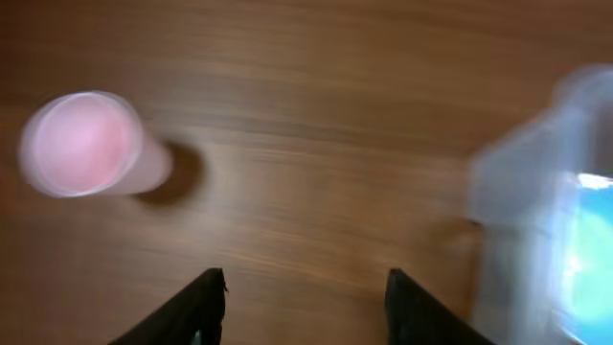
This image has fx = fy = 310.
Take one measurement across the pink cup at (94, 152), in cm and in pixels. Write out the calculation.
Actual size ≈ 7.8 cm
Edges: (91, 91), (97, 195)
Size in the image = sqrt((97 - 91)^2 + (195 - 91)^2) = 104 px
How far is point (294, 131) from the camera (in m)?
0.307
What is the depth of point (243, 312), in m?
0.281
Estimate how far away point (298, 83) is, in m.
0.314
